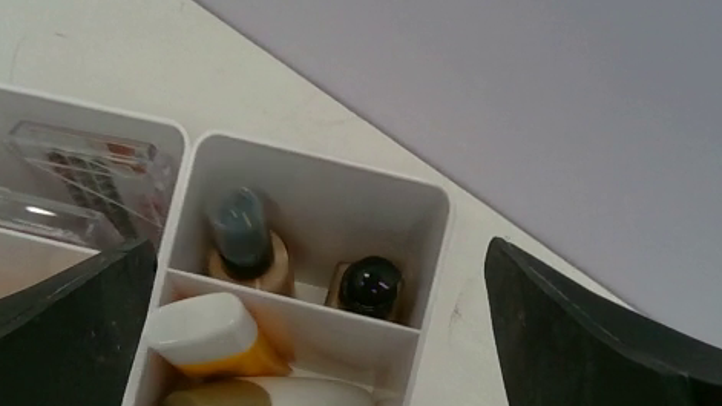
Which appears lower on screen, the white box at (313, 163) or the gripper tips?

the gripper tips

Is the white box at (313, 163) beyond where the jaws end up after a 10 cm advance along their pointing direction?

no

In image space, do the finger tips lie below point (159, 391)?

no

